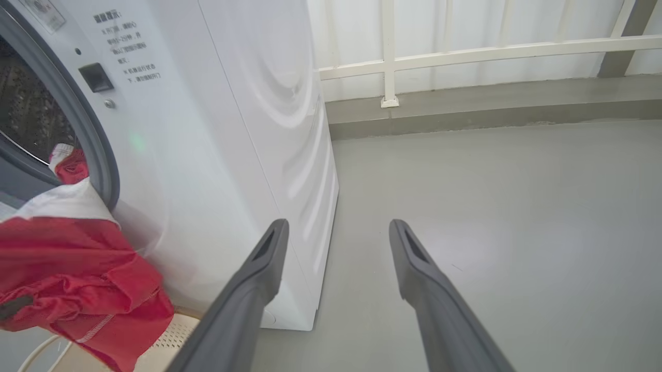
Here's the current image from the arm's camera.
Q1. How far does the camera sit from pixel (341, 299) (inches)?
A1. 21.2

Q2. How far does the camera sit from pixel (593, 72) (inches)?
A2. 40.3

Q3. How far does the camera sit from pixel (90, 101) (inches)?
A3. 8.9

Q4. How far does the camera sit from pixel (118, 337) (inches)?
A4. 13.4

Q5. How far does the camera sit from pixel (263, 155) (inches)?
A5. 11.8

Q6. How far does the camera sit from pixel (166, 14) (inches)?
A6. 6.5

